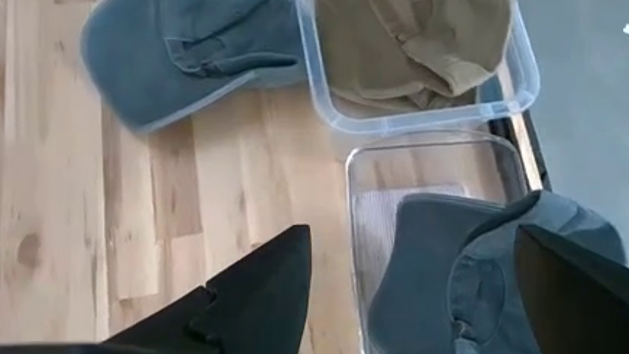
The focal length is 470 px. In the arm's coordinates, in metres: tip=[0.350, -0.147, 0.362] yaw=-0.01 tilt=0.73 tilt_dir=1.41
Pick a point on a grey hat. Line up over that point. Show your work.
Grey hat: pixel (486, 292)
Where the gripper would land: (336, 314)
Gap right in the picture ≈ 0.128 m
Gap up in the picture ≈ 0.016 m
Picture right, in the arm's axes = (cos(yaw), sin(yaw)) = (cos(-0.01), sin(-0.01)) = (1.000, -0.010)
Picture up, in the arm's axes = (-sin(yaw), cos(yaw)) = (0.010, 1.000)
Move = gap right · picture right + gap up · picture up = 0.128 · (1.000, -0.010) + 0.016 · (0.010, 1.000) = (0.128, 0.015) m
Goal = tip + move = (0.350, -0.147) + (0.128, 0.015) = (0.478, -0.132) m
Length of the move = √(0.128² + 0.015²) = 0.129 m
Lined up to begin with (within 0.02 m)? 0.129 ≥ 0.02, so no
